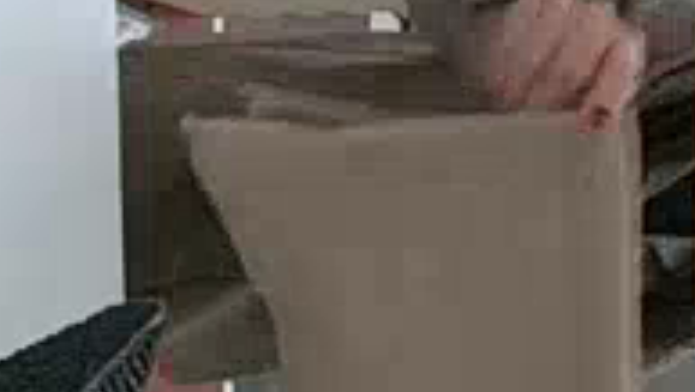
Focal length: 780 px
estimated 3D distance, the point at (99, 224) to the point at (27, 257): 8.4 centimeters
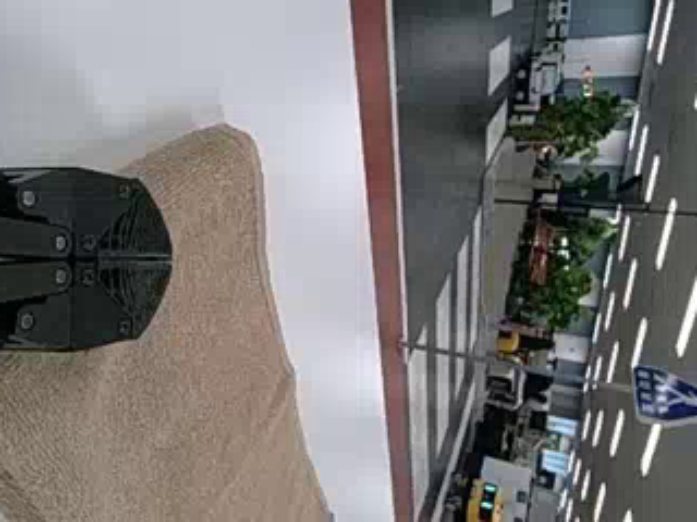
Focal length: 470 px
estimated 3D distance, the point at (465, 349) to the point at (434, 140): 342.0 centimeters
